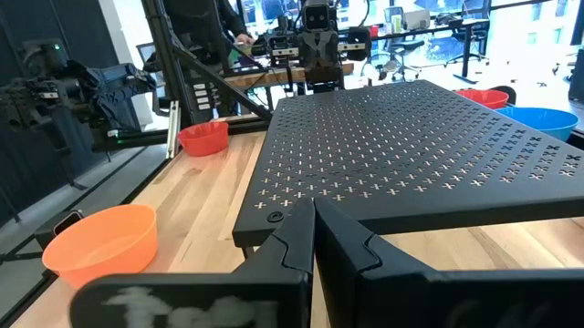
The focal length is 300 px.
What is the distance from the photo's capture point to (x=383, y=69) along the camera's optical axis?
4147 mm

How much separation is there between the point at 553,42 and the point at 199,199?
17.552 ft

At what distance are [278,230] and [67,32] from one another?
3.557 m

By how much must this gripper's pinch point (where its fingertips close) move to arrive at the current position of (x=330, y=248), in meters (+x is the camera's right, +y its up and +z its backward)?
(0.000, -0.005, 0.027)

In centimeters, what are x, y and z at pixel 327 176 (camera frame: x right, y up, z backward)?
(2.5, -0.9, -20.5)

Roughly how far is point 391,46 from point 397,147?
489.9cm

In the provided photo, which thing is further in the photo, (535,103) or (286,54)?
(535,103)

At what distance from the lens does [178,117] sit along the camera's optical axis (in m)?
0.731

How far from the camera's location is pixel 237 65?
1976 millimetres

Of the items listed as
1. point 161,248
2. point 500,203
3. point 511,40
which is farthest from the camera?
point 511,40

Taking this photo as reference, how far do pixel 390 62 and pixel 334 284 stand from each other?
4.817 m

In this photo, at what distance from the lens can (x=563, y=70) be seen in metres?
3.801

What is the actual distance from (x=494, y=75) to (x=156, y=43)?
493.1cm

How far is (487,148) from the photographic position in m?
0.207

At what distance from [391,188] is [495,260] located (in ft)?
0.621

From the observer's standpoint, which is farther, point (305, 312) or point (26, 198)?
point (26, 198)

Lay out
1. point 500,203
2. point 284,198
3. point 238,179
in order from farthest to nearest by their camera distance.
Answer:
point 238,179, point 284,198, point 500,203

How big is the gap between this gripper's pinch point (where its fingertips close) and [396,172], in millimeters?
106

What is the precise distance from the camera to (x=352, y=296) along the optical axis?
0.219 ft

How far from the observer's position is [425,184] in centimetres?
17.7

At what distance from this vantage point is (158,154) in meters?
3.299

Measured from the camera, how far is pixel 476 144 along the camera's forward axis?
0.705ft

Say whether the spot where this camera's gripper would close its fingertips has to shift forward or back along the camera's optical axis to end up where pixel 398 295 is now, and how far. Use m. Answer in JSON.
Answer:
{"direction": "back", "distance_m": 0.062}

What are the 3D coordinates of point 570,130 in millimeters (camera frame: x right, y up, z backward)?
(417, 48, -439)

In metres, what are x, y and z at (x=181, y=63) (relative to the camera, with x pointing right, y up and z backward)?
(-0.261, 0.238, -0.707)

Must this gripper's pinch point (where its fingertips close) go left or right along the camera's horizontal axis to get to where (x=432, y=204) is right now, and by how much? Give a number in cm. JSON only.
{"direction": "right", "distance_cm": 6.5}
